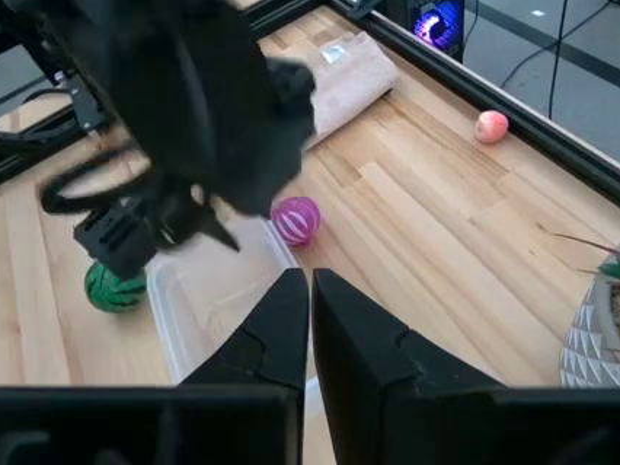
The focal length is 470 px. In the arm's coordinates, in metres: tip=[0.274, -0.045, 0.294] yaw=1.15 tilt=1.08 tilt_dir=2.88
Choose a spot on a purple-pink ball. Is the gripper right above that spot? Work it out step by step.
Purple-pink ball: at (296, 215)
Going straight down, the gripper lands: below the picture
Offset right in the picture ≈ -0.060 m
Offset up in the picture ≈ 0.235 m
Picture right, in the arm's axes = (cos(yaw), sin(yaw)) = (cos(1.15), sin(1.15)) = (0.408, 0.913)
Picture up, in the arm's axes = (-sin(yaw), cos(yaw)) = (-0.913, 0.408)
Move = offset right · picture right + offset up · picture up = -0.060 · (0.408, 0.913) + 0.235 · (-0.913, 0.408) = (-0.239, 0.041) m
Target = tip + move = (0.274, -0.045) + (-0.239, 0.041) = (0.035, -0.004) m
Length of the move = √((-0.239)² + 0.041²) = 0.242 m
Lined up (within 0.02 m)? 0.242 ≥ 0.02, so no
